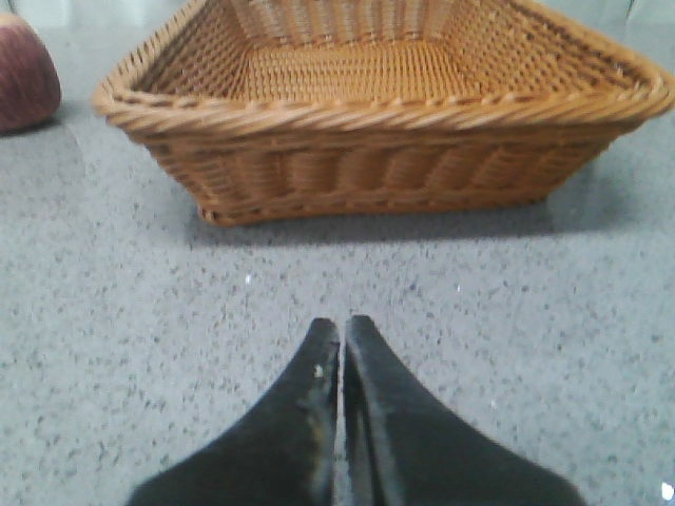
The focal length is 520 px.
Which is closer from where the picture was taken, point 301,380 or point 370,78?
point 301,380

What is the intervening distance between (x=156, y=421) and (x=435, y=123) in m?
0.139

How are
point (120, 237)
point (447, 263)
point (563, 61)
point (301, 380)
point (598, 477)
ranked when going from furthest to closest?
point (563, 61), point (120, 237), point (447, 263), point (598, 477), point (301, 380)

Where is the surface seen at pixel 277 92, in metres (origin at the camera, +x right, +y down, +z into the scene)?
(-0.044, -0.103, 0.383)

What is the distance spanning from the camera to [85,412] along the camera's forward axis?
16.5 centimetres

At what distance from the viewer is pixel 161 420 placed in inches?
6.40

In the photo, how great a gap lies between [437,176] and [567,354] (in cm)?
9.1

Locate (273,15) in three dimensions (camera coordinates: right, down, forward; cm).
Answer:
(-5.8, -19.5, 47.2)

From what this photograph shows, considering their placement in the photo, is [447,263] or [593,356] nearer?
[593,356]

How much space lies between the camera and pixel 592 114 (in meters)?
0.198

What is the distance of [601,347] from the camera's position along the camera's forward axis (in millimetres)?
185

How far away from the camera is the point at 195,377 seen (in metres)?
0.176

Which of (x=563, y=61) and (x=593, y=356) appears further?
(x=563, y=61)

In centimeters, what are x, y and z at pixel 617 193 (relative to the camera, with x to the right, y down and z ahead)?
(14.6, -2.0, 27.3)

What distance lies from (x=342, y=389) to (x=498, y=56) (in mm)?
306

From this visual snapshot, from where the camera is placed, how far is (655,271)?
0.220 metres

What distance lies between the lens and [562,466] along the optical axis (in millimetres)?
148

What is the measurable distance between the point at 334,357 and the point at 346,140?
0.411ft

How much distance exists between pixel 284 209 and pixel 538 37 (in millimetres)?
198

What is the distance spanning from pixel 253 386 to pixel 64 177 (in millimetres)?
198

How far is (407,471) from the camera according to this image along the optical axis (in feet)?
0.184

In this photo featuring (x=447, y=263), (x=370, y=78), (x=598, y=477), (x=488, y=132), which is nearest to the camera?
(x=598, y=477)

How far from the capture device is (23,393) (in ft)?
0.563
